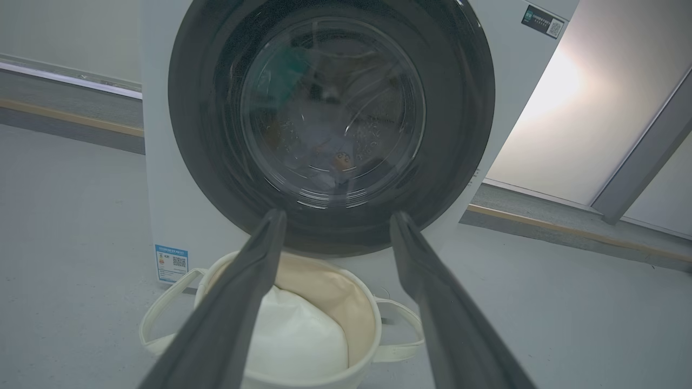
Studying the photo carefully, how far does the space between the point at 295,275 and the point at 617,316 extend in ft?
4.32

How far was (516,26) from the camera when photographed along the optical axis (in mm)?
377

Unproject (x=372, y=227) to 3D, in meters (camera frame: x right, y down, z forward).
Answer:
(0.054, 0.077, 0.509)

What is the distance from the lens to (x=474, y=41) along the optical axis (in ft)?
1.15

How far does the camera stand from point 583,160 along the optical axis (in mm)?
1658

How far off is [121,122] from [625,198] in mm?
2921

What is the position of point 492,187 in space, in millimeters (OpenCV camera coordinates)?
(911, 0, 1615)

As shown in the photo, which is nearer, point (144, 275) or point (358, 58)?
point (358, 58)

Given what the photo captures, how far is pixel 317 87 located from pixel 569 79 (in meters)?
1.64

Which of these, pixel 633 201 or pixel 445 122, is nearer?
pixel 445 122

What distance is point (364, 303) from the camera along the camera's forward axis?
520mm

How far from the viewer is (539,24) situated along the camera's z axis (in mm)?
377

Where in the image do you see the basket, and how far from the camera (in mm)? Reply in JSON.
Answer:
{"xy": [330, 286], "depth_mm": 573}

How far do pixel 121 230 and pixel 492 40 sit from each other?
1022 mm

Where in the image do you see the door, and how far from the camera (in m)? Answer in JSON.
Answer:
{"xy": [465, 107], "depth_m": 0.405}

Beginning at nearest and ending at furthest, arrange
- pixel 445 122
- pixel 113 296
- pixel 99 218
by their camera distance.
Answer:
1. pixel 445 122
2. pixel 113 296
3. pixel 99 218

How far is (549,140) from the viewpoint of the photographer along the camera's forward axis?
62.02 inches

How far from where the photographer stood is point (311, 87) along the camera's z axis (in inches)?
18.00

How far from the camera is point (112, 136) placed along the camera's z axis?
1.11 m
